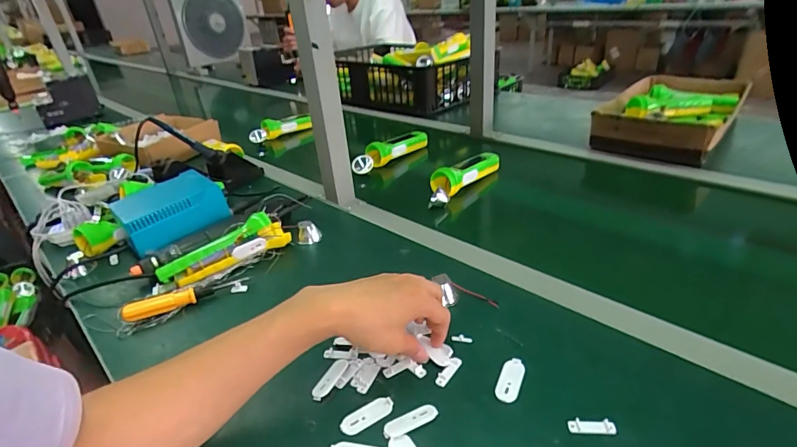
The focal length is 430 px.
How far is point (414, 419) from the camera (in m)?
0.374
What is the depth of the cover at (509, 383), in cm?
40.5
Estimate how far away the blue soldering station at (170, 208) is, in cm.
66.7
